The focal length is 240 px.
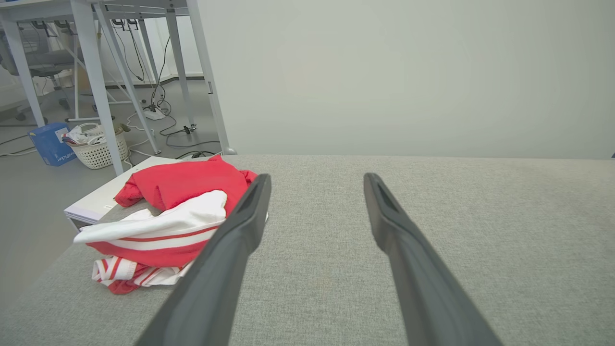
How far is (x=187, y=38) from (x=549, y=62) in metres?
2.864

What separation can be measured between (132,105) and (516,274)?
273.7 centimetres

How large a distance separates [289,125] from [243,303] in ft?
1.747

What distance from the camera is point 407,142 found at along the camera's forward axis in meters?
0.662

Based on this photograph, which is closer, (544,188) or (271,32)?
(544,188)

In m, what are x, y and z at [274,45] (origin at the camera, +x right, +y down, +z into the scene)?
(-0.082, -0.299, 0.582)

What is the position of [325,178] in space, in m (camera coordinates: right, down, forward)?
(0.031, 0.022, 0.384)

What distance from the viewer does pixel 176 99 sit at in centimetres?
217.3

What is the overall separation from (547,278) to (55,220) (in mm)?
1382

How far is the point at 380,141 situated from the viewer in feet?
2.202

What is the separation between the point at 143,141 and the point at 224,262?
5.342 ft

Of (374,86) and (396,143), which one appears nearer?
(374,86)

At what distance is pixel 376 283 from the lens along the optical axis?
229mm

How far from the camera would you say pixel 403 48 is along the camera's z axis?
1.786 ft

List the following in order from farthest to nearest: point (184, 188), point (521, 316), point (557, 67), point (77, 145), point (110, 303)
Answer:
point (77, 145)
point (557, 67)
point (184, 188)
point (110, 303)
point (521, 316)

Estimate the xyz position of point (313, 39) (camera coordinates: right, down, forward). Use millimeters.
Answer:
(16, -303, 563)

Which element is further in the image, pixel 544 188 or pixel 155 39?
pixel 155 39

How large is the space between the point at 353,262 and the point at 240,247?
0.677 ft

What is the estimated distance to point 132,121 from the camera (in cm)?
174.6

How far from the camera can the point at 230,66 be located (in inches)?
24.59

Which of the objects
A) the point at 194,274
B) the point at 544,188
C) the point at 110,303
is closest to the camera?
the point at 194,274

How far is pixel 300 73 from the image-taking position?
1.998ft

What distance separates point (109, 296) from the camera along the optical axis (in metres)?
0.230
